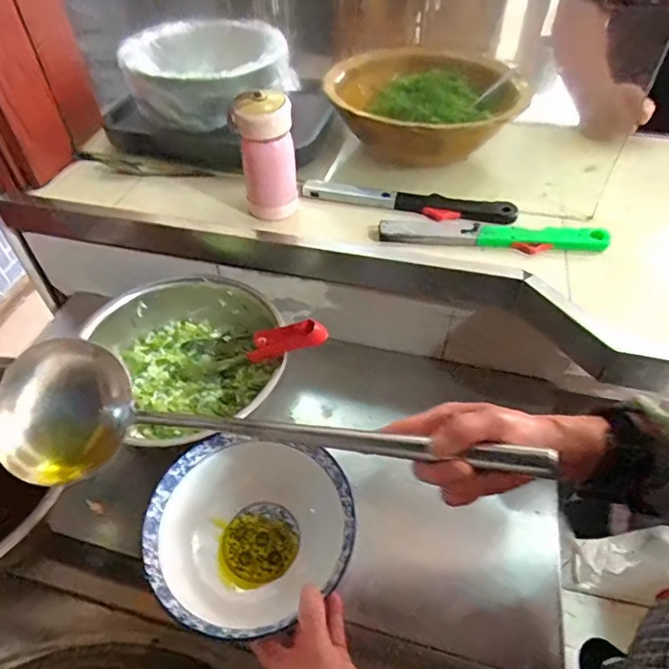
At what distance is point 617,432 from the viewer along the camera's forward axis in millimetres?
387

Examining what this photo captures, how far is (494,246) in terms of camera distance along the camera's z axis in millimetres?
632

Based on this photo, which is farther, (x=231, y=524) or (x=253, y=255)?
(x=253, y=255)

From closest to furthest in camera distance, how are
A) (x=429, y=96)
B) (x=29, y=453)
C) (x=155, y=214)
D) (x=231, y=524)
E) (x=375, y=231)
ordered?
(x=29, y=453) < (x=231, y=524) < (x=375, y=231) < (x=155, y=214) < (x=429, y=96)

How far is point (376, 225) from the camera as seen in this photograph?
0.65 m

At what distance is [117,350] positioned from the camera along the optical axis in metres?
0.66

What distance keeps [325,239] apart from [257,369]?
0.19 m

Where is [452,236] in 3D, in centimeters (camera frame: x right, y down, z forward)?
(15.0, -12.4, 63.9)

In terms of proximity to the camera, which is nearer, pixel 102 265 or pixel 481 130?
pixel 481 130

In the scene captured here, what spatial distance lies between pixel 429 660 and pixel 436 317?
1.302 ft

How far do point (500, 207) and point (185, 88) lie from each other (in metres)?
0.45

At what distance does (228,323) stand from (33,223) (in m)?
0.33

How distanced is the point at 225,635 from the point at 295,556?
4.71 inches

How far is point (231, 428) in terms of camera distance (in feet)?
1.46

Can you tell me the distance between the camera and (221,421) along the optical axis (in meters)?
0.45

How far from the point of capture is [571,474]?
40.3 centimetres

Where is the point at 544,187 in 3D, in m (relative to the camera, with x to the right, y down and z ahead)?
(0.301, -0.210, 0.719)

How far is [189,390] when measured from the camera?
64.0 centimetres

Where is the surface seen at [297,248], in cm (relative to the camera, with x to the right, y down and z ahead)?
(-4.8, -11.3, 65.9)

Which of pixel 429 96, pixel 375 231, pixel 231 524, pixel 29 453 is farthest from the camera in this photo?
pixel 429 96

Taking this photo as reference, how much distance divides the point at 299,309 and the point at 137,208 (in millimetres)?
270

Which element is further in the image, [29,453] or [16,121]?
[16,121]

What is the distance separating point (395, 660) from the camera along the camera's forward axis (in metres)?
0.48
